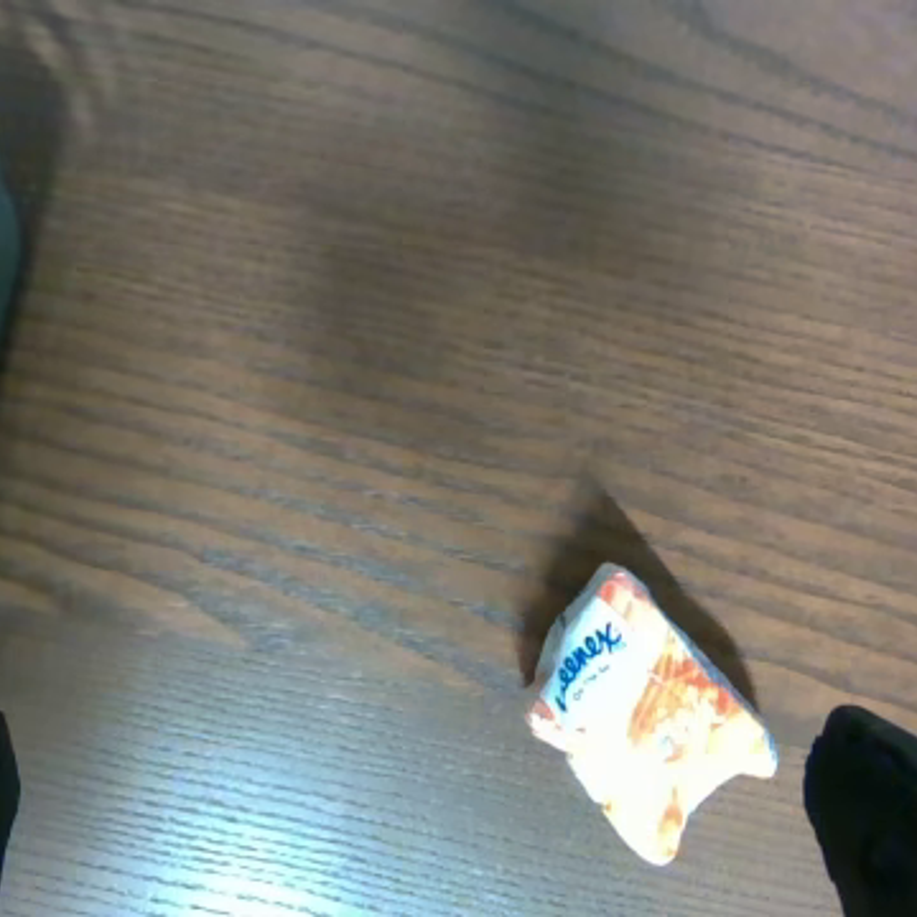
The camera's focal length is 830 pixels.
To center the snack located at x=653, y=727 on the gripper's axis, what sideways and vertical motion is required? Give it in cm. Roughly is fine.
Right: 6 centimeters, down: 8 centimeters.
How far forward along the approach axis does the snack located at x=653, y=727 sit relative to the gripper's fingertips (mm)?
92 millimeters.
